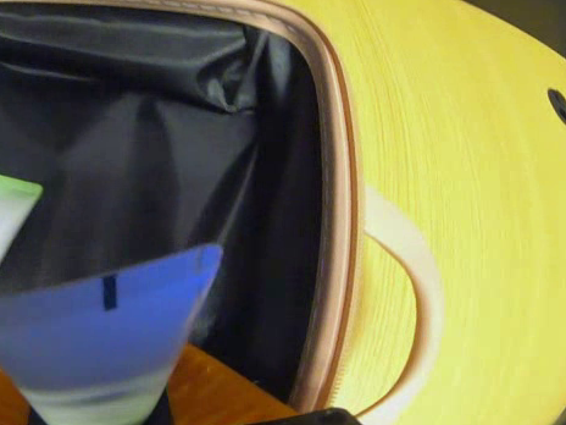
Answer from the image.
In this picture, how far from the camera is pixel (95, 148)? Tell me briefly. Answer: Maybe 7.0 inches.
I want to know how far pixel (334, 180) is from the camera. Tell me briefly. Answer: Depth: 5.7 inches.
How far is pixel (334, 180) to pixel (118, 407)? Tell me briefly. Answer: Looks like 4.3 inches.
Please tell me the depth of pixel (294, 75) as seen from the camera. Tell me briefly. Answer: Pixel (294, 75) sits about 7.1 inches away.
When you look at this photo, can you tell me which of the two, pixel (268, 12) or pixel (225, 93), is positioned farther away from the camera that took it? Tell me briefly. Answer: It would be pixel (225, 93).
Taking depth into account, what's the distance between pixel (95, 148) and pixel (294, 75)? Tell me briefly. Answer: About 4.3 inches.
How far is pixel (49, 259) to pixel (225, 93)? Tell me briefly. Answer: I get 5.2 inches.
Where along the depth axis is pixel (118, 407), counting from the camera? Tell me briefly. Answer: Close to 3.1 inches.
